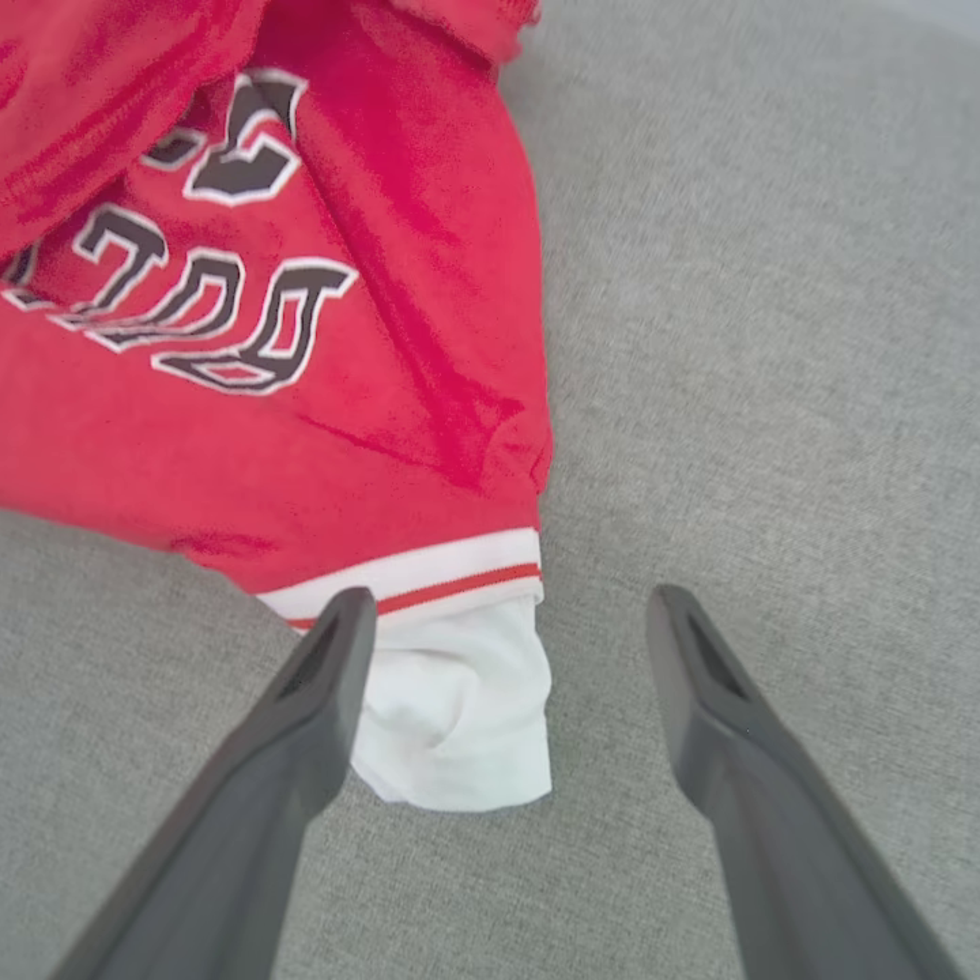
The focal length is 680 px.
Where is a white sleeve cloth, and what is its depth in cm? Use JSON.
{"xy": [449, 753], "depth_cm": 17.4}
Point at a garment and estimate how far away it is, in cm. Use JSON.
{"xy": [226, 379], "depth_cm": 20.3}
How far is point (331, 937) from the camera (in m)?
0.193
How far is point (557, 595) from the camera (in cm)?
20.6
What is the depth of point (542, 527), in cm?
21.0
